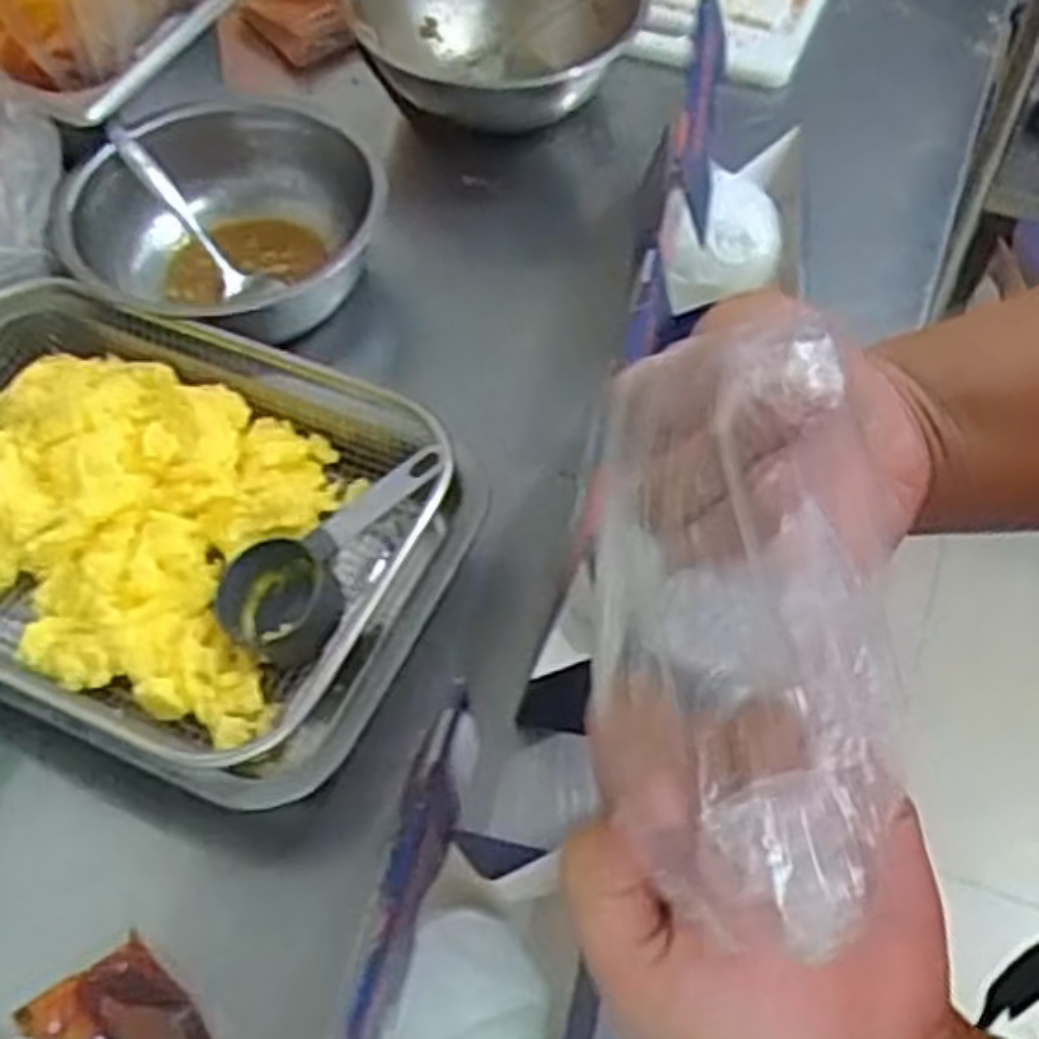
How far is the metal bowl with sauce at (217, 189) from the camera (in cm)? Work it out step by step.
Edge pixels: (49, 223), (377, 223)
Real size ≈ 19.6 cm
Size in pixels = 377 - 49 = 328 px
Focal length ≈ 1200 px
Distance from the camera = focal length × real size / size in pixels = 1200 × 19.6 / 328 = 71.7 cm
